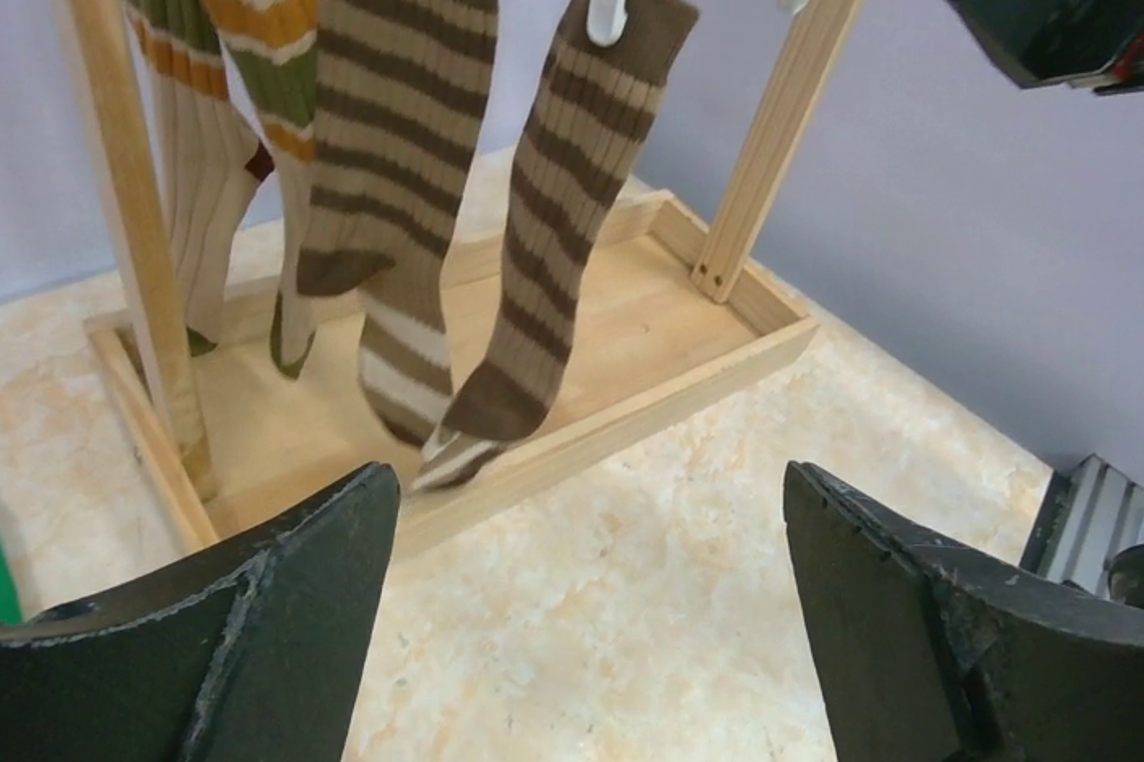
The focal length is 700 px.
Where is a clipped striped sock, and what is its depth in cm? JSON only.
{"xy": [281, 96], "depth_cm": 29.2}
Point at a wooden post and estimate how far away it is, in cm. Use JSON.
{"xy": [114, 90], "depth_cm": 26.8}
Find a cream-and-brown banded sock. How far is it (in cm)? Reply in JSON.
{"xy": [598, 98], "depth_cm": 25.4}
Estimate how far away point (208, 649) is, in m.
0.076
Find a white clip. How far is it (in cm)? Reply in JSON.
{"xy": [603, 33], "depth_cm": 24.3}
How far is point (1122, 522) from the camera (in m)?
0.697
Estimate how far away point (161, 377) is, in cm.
36.8
